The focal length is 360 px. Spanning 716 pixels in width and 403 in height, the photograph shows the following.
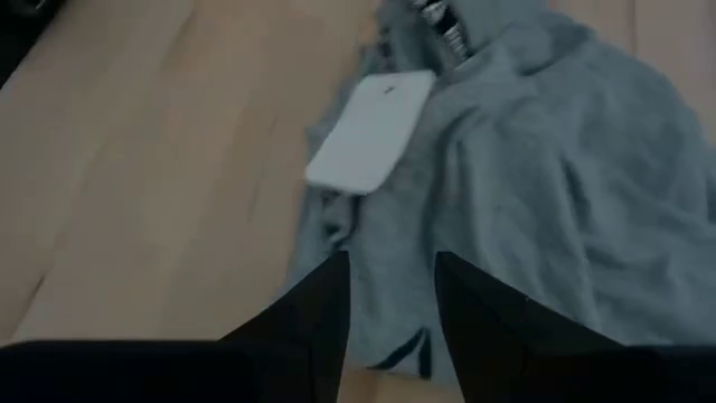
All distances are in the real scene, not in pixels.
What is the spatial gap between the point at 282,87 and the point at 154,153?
0.229 feet

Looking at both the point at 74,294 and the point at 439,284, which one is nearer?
the point at 439,284

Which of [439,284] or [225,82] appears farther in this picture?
[225,82]

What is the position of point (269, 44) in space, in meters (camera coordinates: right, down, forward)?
(-0.049, -0.086, 0.197)

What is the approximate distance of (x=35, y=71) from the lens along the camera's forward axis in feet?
0.55

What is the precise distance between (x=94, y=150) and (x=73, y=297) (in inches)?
2.49

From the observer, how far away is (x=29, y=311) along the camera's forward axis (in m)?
0.14

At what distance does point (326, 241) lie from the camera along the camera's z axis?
0.16 m

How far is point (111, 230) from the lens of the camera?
0.15 meters

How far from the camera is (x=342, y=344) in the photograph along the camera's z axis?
0.09 metres

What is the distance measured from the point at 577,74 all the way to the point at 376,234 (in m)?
0.15

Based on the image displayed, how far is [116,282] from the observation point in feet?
0.48

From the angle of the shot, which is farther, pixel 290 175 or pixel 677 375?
pixel 290 175

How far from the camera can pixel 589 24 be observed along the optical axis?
25.0cm

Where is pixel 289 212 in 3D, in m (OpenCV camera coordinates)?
(-0.033, 0.004, 0.169)

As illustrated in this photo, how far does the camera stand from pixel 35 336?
0.13 metres

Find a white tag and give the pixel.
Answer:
[369, 132]
